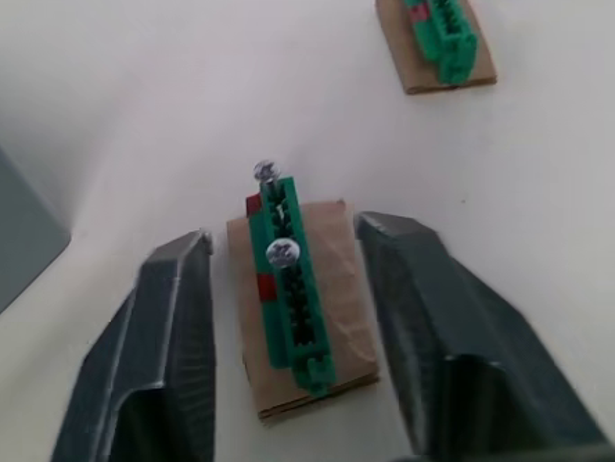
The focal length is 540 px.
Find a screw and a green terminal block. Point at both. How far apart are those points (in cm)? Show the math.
Screw: at (281, 253), depth ≈ 10.4 cm
Green terminal block: at (297, 339), depth ≈ 10.4 cm
Offset across the image ≈ 1.7 cm
Depth offset = 10.4 − 10.4 = 0.0 cm
Total distance = √(offset across the image² + depth offset²) = √(1.7² + 0.0²) = 1.7 cm
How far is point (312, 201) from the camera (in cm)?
14.0
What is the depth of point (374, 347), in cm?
11.2
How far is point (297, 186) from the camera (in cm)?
14.3
